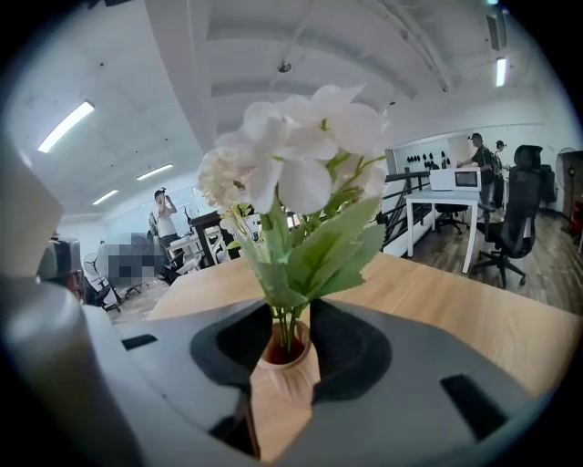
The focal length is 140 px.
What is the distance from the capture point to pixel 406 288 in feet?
0.808

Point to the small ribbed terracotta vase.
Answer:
(290, 376)

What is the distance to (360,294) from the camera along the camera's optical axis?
281 mm

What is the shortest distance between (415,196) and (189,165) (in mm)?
6078

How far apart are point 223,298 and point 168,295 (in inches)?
11.83

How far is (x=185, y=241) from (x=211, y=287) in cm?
215.5

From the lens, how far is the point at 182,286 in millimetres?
465

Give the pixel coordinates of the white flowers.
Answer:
[296, 150]

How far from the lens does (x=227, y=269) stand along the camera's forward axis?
55.0cm

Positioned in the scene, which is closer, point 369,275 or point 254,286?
point 369,275

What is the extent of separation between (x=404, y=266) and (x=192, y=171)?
5868mm

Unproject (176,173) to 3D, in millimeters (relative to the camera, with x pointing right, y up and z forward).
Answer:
(-4116, 2069, 3854)

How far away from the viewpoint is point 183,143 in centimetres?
322.7

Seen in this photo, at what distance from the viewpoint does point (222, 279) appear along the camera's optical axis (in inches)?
18.68

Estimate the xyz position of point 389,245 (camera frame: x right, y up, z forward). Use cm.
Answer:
(121.9, -17.6, 150.1)

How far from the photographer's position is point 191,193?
4280 millimetres

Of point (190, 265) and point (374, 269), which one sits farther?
point (190, 265)

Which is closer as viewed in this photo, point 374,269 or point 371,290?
point 371,290

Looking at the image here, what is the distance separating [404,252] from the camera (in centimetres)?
136.4
